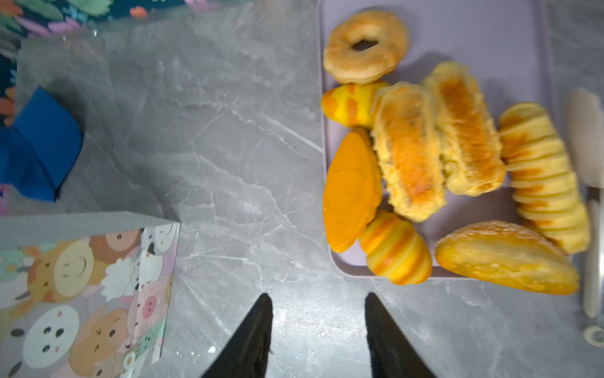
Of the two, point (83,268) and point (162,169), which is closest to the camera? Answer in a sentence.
It's point (83,268).
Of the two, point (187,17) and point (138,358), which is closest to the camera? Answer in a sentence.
It's point (138,358).
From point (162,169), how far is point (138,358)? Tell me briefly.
Around 26.0 centimeters.
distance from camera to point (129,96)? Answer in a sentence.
The depth is 38.1 centimeters.
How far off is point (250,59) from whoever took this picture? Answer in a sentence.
The depth is 33.7 centimeters.
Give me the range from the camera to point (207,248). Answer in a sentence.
It's 33.4 centimeters away.
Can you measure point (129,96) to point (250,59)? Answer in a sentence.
It's about 24.1 centimeters.
